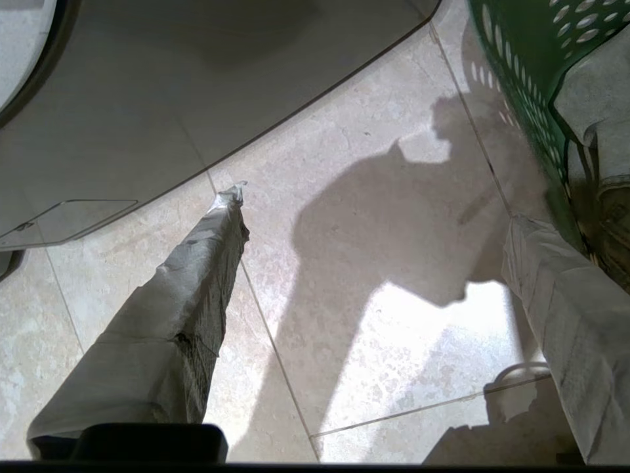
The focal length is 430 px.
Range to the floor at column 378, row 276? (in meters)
Roughly 0.58 m.
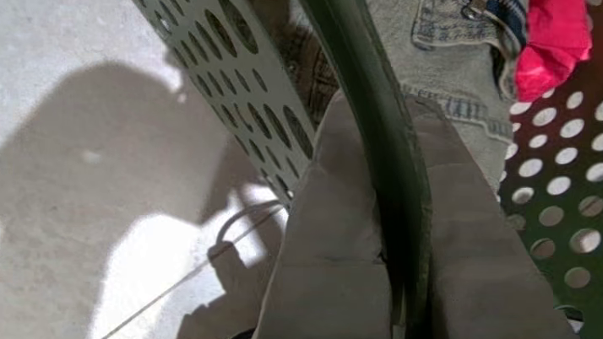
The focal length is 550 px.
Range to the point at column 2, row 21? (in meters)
Roughly 0.56 m.
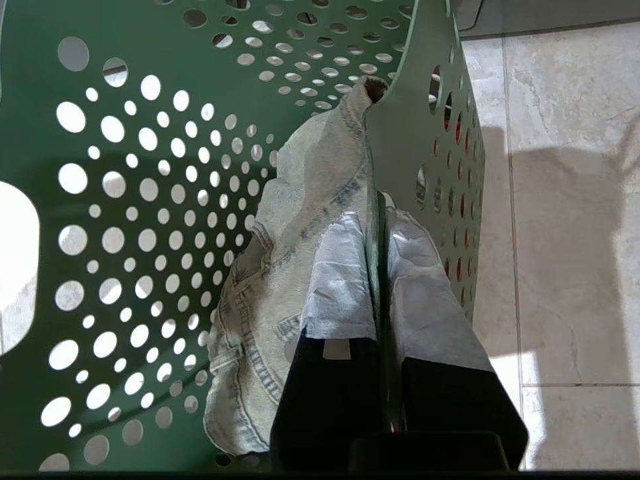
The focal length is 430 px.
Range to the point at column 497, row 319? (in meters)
Roughly 0.49 m.
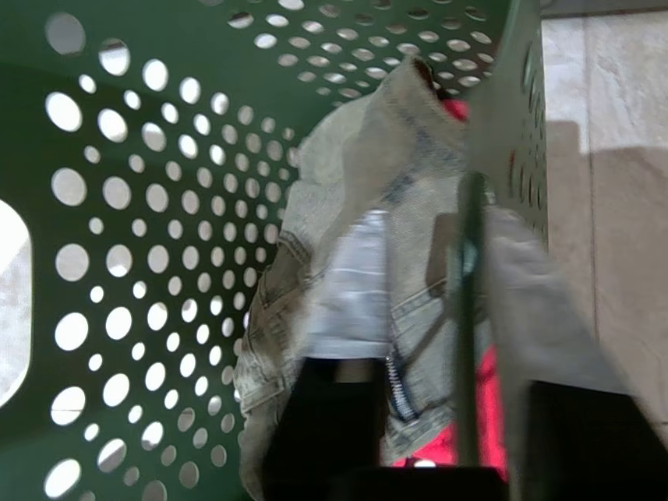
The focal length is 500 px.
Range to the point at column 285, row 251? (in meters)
Roughly 0.38 m.
